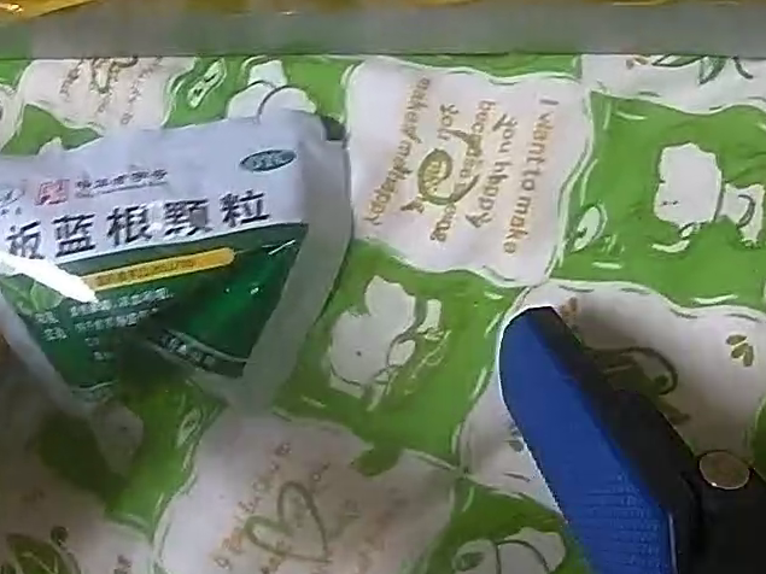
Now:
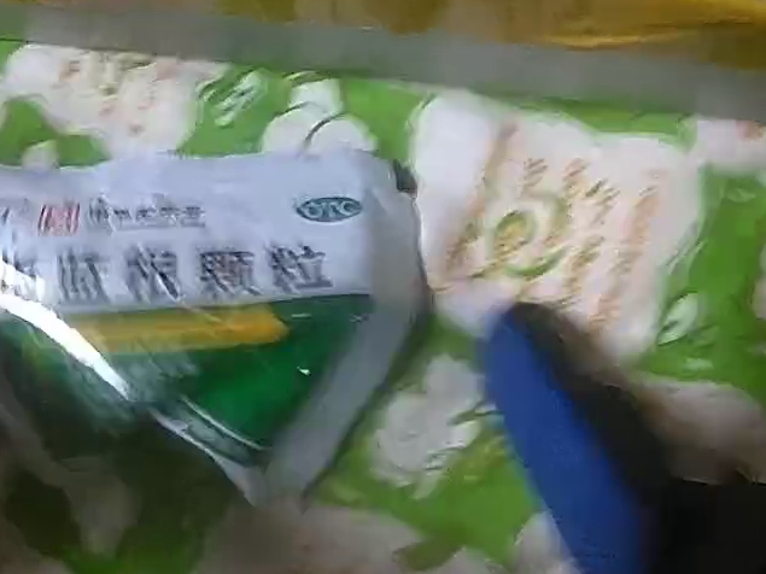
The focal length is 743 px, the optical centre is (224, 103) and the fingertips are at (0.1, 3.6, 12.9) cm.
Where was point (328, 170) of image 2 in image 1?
[268, 129]
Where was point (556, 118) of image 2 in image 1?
[464, 69]
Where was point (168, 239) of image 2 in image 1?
[139, 197]
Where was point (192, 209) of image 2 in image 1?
[158, 172]
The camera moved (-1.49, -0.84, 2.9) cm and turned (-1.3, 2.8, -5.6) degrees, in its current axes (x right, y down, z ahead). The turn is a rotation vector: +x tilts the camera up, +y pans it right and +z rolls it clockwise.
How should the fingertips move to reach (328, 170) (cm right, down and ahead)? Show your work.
In image 1: (268, 129)
Lens distortion: small
Without the rotation = (268, 129) rotated by (1.3, -2.8, 5.6) degrees = (230, 115)
Shift in x = 230 − 328 = -98 px
Pixels from centre = 230 − 224 = 6 px
Depth = (focal length × move right − pixels from centre × move ahead) ÷ shift = (743 × (-1.49) − 6 × 2.9) ÷ (-98) = (-1107.07 − 17.4) ÷ (-98) = -1124.47 ÷ (-98) = 11.5 cm
Right of the camera = (x − centre x) × depth ÷ focal length = (328 − 224) × 11.5 ÷ 743 = 1.6 cm
Down from the camera = (y − centre y) × depth ÷ focal length = (170 − 103) × 11.5 ÷ 743 = 1.0 cm
Offset = (right, down, depth) − fingertips = (1.6, 1.0, 11.5) − (0.1, 3.6, 12.9) = (1.5, -2.6, -1.4) cm
Is that point where the fingertips would close? no
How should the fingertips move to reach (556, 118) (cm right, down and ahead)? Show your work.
In image 1: (464, 69)
Lens distortion: too large to triangulate
Depth by eye ≈ 11.8 cm
Right of the camera ≈ 5.7 cm
Down from the camera ≈ 0.3 cm
Offset = (right, down, depth) − fingertips = (5.7, 0.3, 11.8) − (0.1, 3.6, 12.9) = (5.6, -3.3, -1.1) cm
Is that point where the fingertips would close? no
